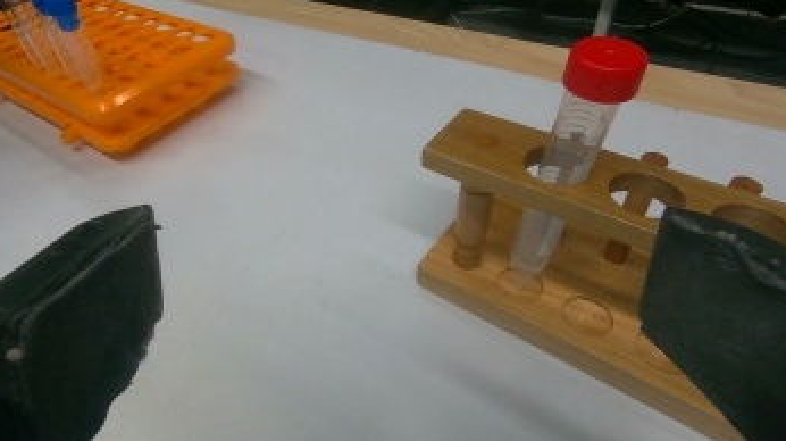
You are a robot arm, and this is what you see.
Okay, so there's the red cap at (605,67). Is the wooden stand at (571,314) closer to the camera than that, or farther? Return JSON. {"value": "farther"}
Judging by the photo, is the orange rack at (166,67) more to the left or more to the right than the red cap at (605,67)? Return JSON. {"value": "left"}
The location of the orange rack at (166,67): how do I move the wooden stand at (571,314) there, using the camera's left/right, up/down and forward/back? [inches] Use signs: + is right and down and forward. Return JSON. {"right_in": -9, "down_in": -6, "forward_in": 5}
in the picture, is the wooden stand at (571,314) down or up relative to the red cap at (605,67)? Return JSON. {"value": "down"}
